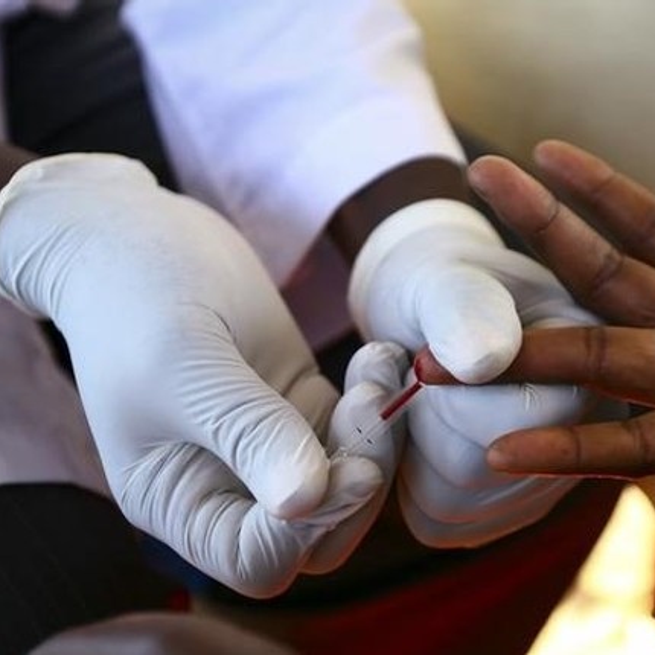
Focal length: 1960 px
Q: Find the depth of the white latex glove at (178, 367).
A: 602 mm from the camera.
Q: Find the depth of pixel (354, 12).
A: 770 mm from the camera.
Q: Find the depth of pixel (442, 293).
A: 615 mm from the camera.
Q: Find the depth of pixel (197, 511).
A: 613 mm from the camera.
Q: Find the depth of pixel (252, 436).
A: 594 mm from the camera.
